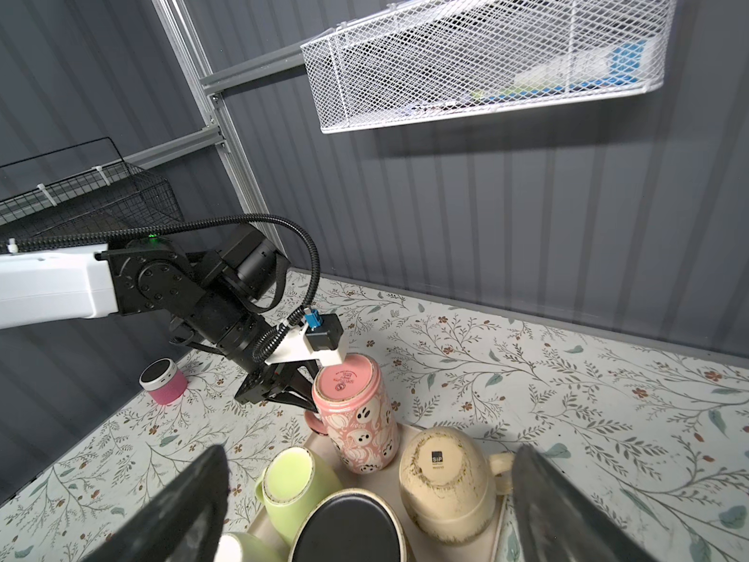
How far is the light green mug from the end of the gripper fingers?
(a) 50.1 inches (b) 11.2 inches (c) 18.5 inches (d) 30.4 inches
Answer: (b) 11.2 inches
